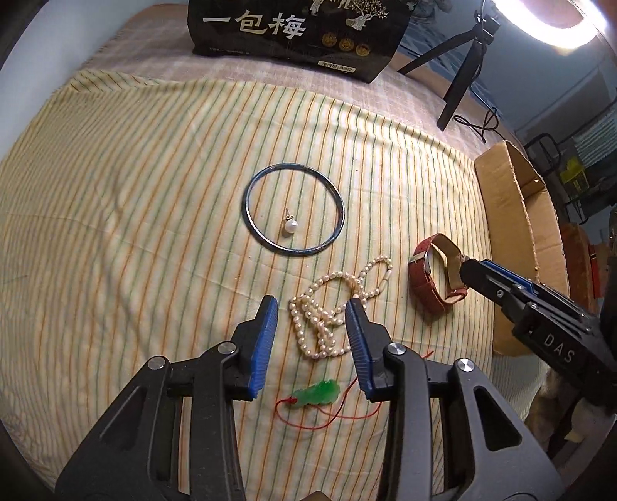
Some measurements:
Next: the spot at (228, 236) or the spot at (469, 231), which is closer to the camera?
the spot at (228, 236)
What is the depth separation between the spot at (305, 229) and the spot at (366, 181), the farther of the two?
2.8 cm
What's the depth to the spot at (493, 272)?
12.7 cm
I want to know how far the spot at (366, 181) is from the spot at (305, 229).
7.1 cm
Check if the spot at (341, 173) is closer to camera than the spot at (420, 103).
yes
